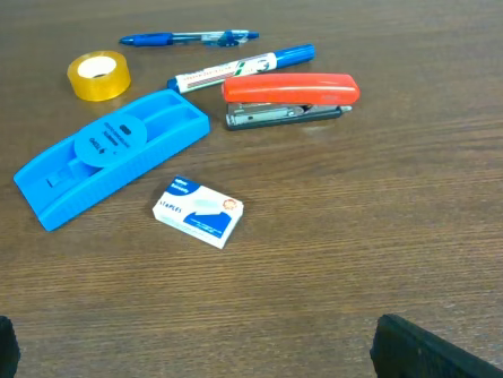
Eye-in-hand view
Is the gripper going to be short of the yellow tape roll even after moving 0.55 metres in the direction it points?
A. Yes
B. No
B.
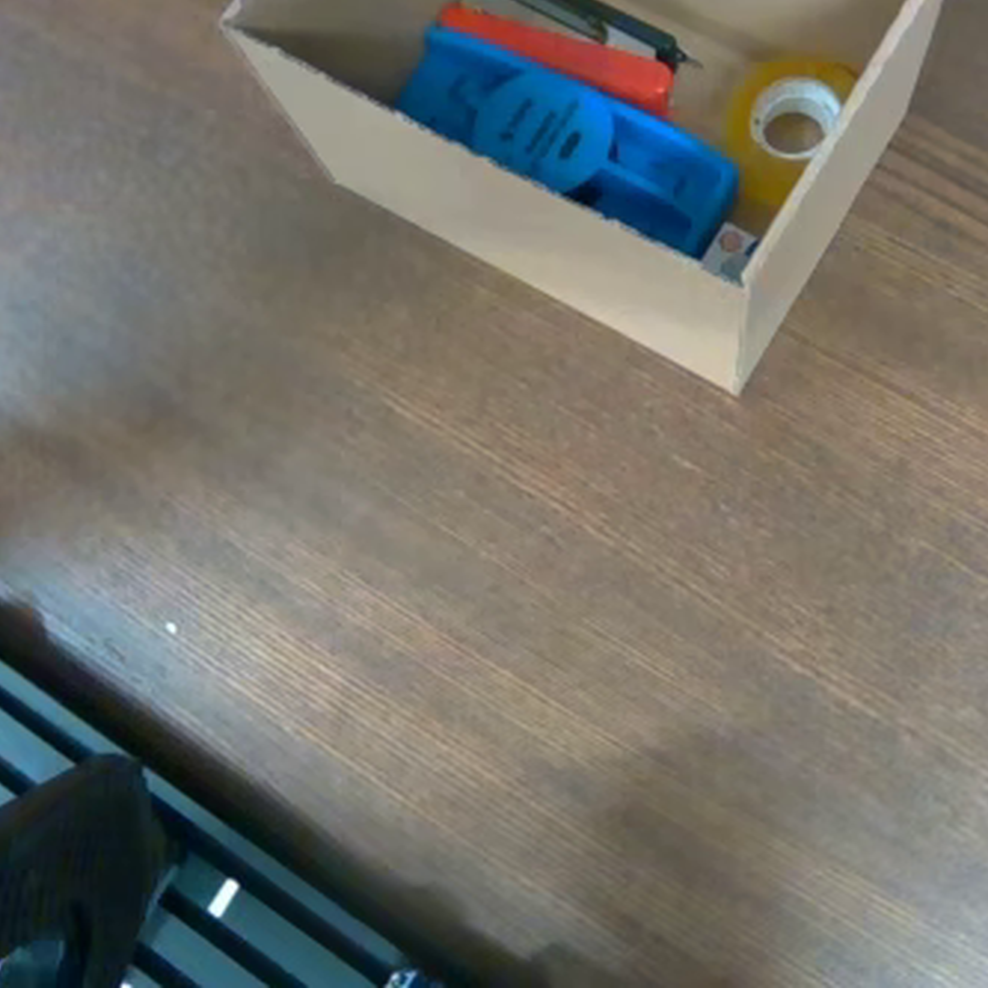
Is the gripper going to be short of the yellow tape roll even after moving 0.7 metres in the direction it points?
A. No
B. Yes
A.
